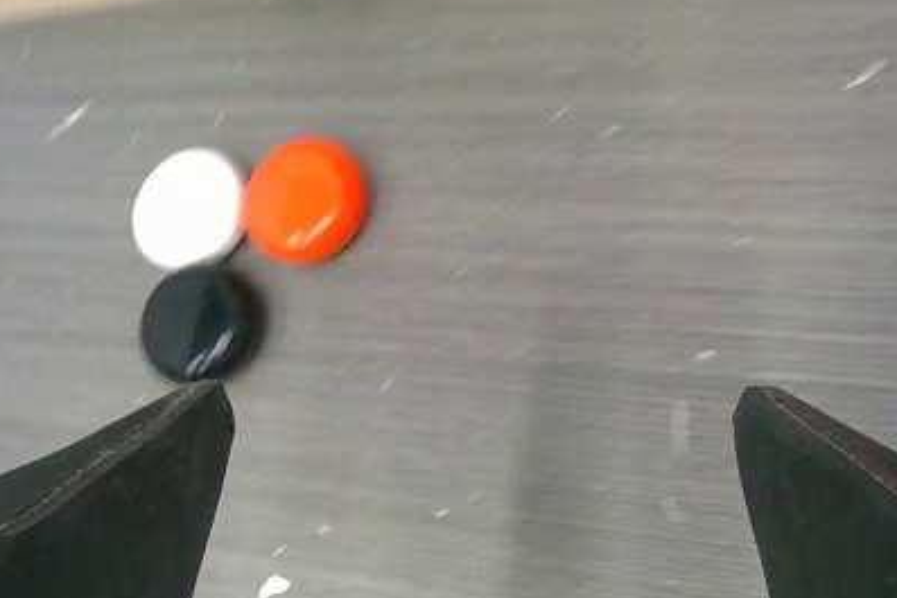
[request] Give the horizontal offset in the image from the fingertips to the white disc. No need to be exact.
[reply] left 118 mm
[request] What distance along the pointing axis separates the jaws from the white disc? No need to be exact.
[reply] about 176 mm
